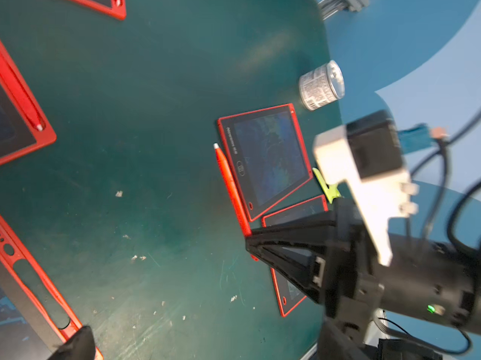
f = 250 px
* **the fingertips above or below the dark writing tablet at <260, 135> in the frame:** below
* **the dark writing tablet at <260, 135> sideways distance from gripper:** 8.5 centimetres right
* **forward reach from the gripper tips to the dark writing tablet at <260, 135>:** 32.9 centimetres
